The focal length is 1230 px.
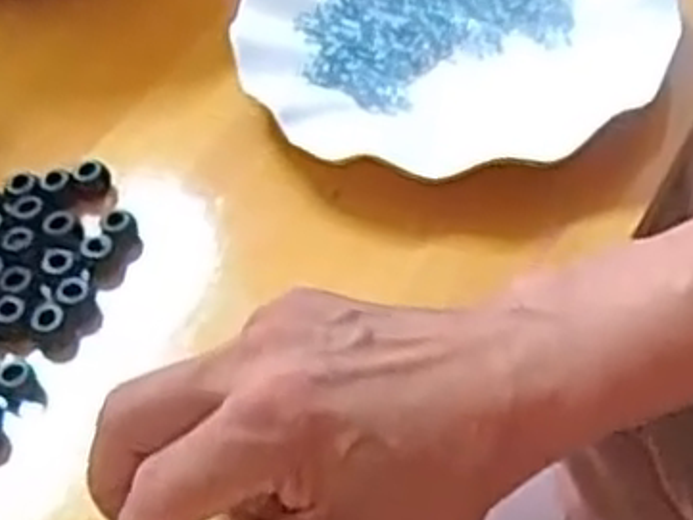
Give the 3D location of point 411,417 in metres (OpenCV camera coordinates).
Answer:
(0.019, 0.043, 0.343)

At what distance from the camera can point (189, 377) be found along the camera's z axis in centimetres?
35.5

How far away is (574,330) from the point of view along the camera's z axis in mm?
360

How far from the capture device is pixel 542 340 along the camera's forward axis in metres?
0.361

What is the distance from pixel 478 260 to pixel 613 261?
0.341 feet

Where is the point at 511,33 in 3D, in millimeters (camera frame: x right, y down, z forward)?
(73, -99, 532)

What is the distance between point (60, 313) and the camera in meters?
0.453

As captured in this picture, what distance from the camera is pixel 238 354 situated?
34.9cm

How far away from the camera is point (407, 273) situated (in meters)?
0.479

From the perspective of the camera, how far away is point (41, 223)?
48.2cm

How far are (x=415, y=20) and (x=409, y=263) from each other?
12.2cm

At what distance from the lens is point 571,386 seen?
355mm

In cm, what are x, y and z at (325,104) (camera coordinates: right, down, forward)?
(-0.8, -6.4, 50.6)

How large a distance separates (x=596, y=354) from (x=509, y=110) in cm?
17.0

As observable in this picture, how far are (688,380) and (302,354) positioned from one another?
11.5 cm

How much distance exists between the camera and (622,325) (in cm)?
35.7
